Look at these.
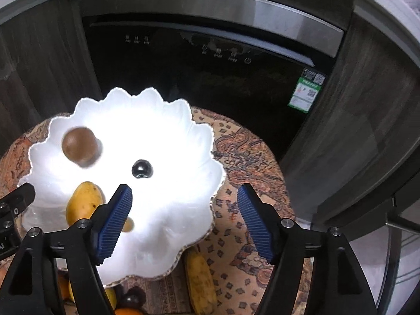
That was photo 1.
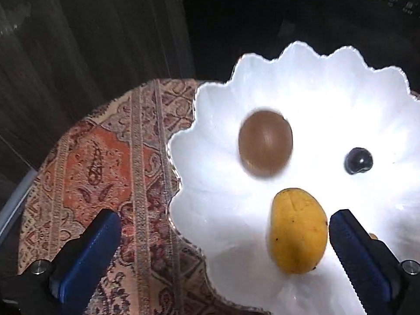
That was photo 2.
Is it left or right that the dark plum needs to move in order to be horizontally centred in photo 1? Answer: right
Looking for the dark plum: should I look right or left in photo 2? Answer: right
